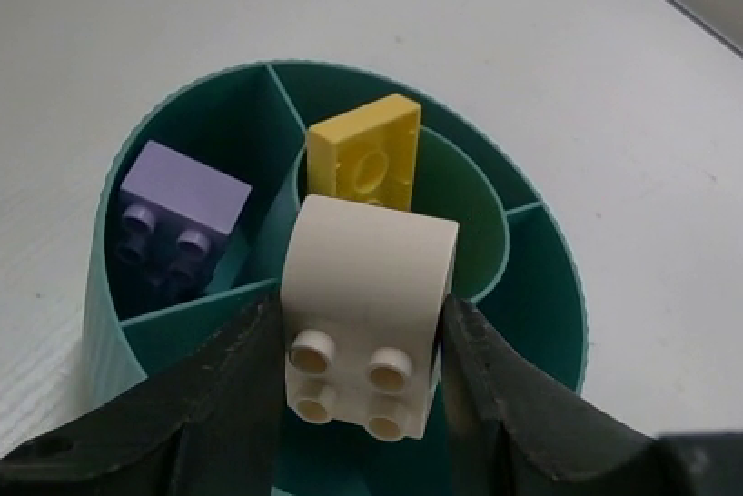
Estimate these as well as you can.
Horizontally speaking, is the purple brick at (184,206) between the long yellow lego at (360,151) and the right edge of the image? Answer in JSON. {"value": "no"}
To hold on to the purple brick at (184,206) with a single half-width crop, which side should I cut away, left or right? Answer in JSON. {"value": "right"}
